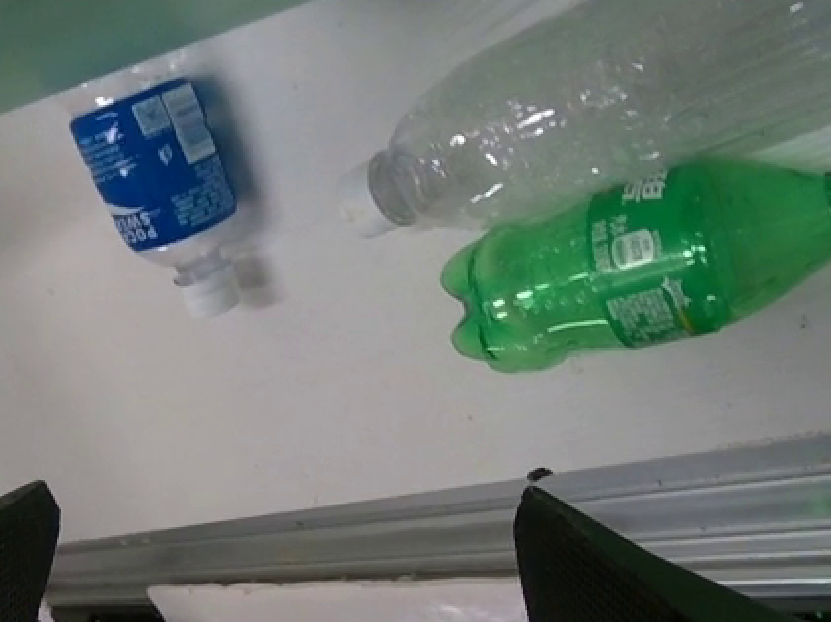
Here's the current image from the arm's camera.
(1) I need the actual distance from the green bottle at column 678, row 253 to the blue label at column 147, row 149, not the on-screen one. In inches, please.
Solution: 9.4 in
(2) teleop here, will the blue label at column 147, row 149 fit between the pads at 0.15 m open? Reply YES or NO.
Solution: YES
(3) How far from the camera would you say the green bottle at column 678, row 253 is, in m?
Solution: Roughly 0.250 m from the viewpoint.
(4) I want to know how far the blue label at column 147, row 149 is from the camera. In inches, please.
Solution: I'd estimate 14.3 in.
